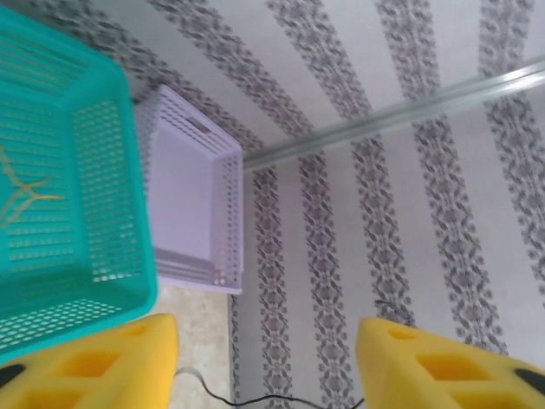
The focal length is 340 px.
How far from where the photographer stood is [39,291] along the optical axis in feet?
1.36

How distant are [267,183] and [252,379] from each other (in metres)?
0.47

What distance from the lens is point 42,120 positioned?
463 mm

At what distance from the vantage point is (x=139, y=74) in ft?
1.95

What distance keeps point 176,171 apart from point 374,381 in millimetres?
658

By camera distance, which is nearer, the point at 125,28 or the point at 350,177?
the point at 125,28

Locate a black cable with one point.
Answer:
[271,396]

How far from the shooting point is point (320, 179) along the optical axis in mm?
812

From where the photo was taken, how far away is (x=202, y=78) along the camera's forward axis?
61.8 cm

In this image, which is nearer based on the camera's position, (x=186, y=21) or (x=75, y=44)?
(x=75, y=44)

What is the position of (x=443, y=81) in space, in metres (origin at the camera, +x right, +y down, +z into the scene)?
(0.333, -0.241, 0.670)

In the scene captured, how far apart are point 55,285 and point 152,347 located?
0.45 meters

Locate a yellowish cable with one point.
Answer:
(20, 192)

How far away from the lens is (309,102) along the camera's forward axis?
0.71 meters

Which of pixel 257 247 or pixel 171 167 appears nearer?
pixel 171 167

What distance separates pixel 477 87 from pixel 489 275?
0.36 meters

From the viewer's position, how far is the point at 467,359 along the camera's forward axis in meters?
0.07

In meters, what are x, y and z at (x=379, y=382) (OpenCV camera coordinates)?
(0.023, 0.039, 0.074)

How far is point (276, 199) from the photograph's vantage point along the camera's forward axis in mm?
857
